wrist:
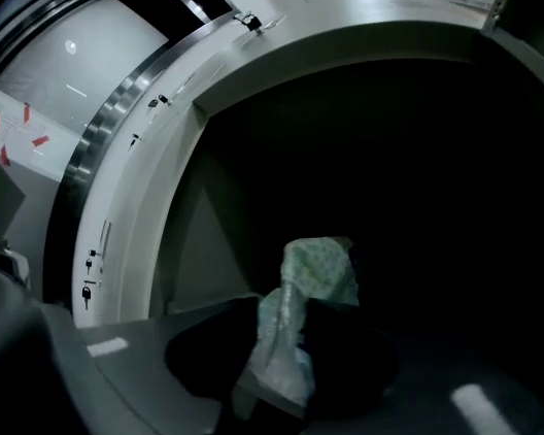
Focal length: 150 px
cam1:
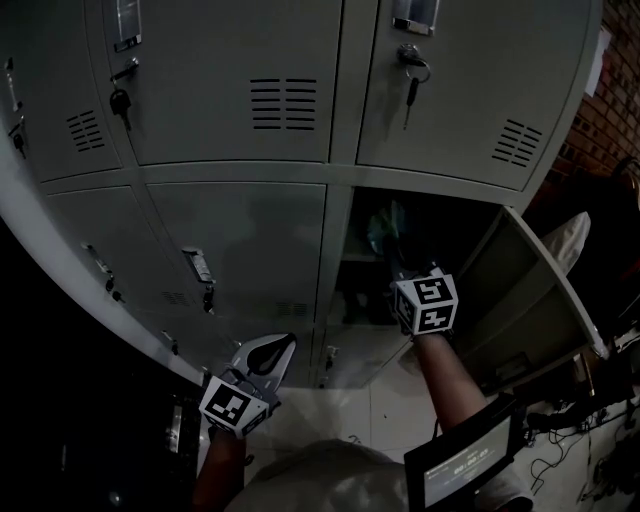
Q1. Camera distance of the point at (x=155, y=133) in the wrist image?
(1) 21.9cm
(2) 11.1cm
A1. 1

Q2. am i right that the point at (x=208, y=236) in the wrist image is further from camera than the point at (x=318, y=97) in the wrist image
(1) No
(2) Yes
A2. 2

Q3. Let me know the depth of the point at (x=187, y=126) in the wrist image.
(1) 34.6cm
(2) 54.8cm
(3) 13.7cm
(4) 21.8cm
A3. 3

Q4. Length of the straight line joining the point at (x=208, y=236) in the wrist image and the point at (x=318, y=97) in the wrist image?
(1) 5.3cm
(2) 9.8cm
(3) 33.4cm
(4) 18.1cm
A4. 4

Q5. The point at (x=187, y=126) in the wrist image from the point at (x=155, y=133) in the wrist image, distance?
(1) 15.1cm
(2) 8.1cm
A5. 1

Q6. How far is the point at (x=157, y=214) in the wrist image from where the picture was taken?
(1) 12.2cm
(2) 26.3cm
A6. 1

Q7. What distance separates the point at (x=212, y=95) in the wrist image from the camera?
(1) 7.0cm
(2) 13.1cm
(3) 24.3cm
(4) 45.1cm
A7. 2

